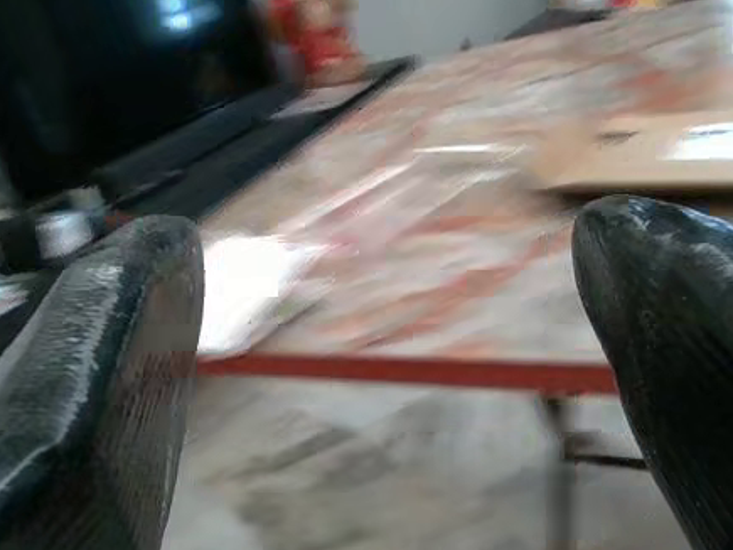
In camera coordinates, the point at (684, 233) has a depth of 0.08 m.
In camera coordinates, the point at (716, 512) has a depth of 0.07 m.
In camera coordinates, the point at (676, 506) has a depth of 0.08 m.
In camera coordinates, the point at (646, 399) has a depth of 0.08 m.
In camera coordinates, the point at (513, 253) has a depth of 0.41 m.
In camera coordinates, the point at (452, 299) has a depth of 0.38 m.
